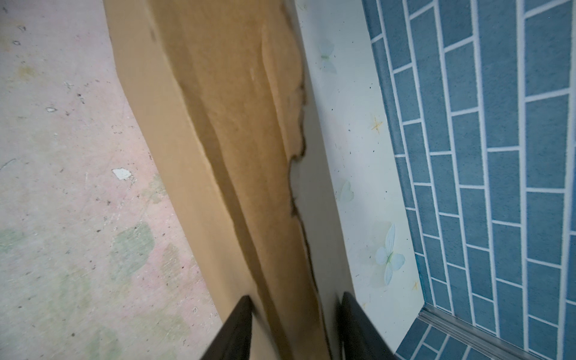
Prompt: From this vantage point, how far off is pixel <514, 179>? Answer in a sentence.
Response: Its depth is about 31.2 centimeters.

Prompt: Under 10 centimeters from the camera, pixel <170, 267>?
Response: Nope

Prompt: Which would the camera see as farther away: pixel <379, 236> or the box near <224, 124>? Answer in a sentence.
Response: Pixel <379, 236> is deeper.

Prompt: If I'm looking through this camera, how far away is pixel <240, 144>? Tell me briefly.
Response: Roughly 6.3 centimeters from the viewpoint.

Prompt: whats closer to the camera pixel <196, 289> or pixel <67, 208>
Tell me briefly.
Response: Pixel <67, 208>.

Prompt: Estimate depth: pixel <124, 264>. Tell me briefly.
Response: 18.3 centimeters from the camera.

